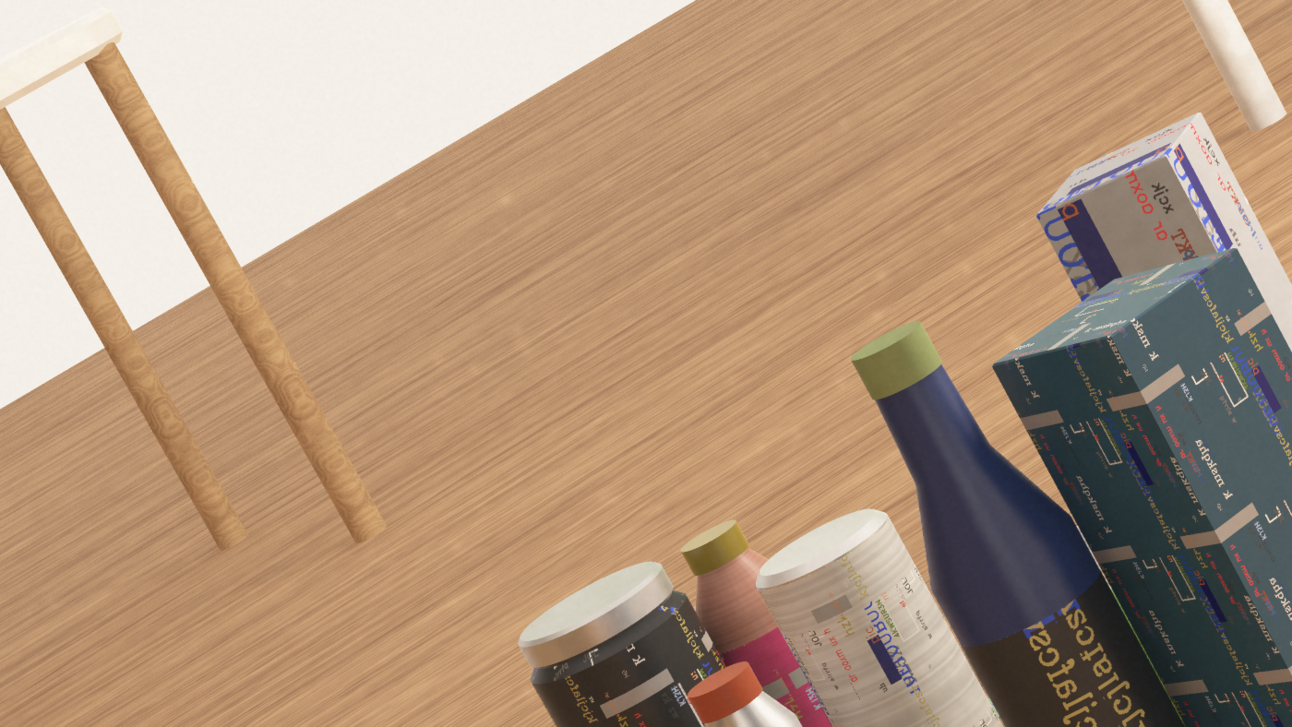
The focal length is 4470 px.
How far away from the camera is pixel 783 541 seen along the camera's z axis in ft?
8.730

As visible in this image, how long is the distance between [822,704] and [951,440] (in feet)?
1.074

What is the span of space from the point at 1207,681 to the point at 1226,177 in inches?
15.50

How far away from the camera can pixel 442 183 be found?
19.988 feet

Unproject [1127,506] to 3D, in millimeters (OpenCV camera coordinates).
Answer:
(180, 54, 1672)

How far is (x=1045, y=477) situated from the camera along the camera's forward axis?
96.70 inches

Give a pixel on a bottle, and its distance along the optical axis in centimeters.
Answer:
[1008, 560], 166.4 centimeters

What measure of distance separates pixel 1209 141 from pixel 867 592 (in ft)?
0.875

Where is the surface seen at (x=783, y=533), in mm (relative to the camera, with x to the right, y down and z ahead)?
(83, 102, 2680)

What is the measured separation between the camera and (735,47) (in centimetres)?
573.9

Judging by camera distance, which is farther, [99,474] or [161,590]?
[99,474]

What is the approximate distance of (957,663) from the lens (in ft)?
6.444

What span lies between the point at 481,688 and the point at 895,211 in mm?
1059

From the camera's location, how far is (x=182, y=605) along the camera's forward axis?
12.042 feet

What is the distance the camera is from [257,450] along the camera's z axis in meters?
4.380

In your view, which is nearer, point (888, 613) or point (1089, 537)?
point (1089, 537)

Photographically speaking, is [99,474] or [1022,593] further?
[99,474]

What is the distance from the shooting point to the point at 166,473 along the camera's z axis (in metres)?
4.589
